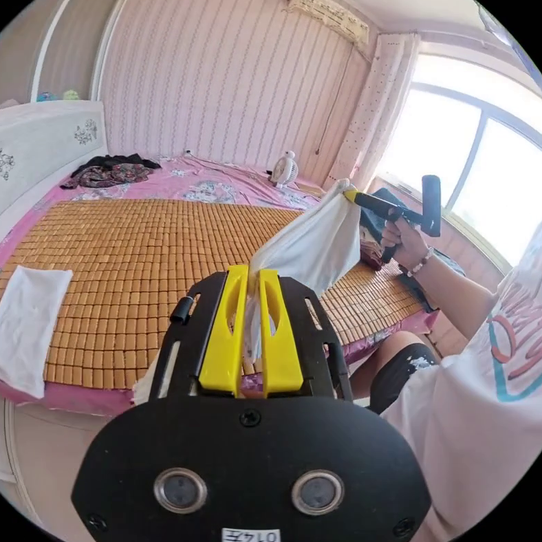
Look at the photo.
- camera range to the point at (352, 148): 1.91 metres.
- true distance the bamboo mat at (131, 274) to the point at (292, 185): 1.51 metres.
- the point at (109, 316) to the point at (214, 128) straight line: 1.87 metres.
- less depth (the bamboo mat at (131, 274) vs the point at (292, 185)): The bamboo mat at (131, 274).
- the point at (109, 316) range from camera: 0.32 metres.
